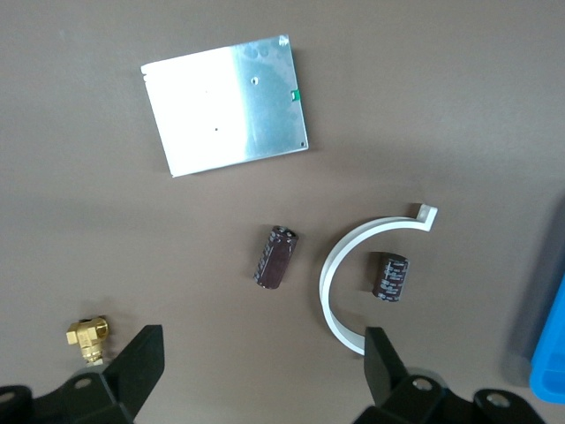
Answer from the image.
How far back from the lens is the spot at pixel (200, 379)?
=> It's about 42.0 cm away.
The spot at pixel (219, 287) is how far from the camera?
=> Roughly 38.9 cm.
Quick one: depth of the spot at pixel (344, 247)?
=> It's roughly 35.4 cm from the lens.
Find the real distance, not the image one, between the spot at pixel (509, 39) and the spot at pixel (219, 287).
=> ~39.1 cm
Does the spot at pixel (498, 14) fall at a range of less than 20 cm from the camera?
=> no
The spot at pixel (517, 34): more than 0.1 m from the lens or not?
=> yes
